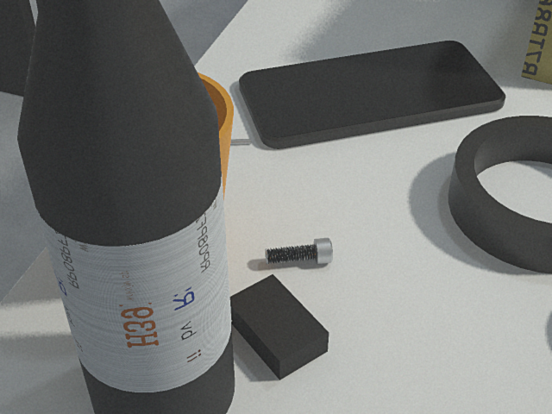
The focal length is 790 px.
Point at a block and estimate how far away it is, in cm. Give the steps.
Location: (278, 326)
Opposite edges: (246, 288), (309, 361)
Apparent size = √((309 − 246)² + (361 − 288)²) = 96 px
Physical size ≈ 4.3 cm
Depth = focal length × physical size / apparent size = 790 × 4.3 / 96 = 35.4 cm
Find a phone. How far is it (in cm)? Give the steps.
Location: (367, 93)
Opposite edges: (249, 112), (487, 72)
Apparent size = √((487 − 249)² + (112 − 72)²) = 241 px
Physical size ≈ 15.2 cm
Depth = focal length × physical size / apparent size = 790 × 15.2 / 241 = 49.8 cm
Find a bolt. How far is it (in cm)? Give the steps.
Location: (303, 253)
Opposite edges: (266, 256), (332, 249)
Apparent size = √((332 − 266)² + (256 − 249)²) = 66 px
Physical size ≈ 3.2 cm
Depth = focal length × physical size / apparent size = 790 × 3.2 / 66 = 38.3 cm
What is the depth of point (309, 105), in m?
0.468
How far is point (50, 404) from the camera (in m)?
0.328
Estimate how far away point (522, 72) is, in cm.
50.1
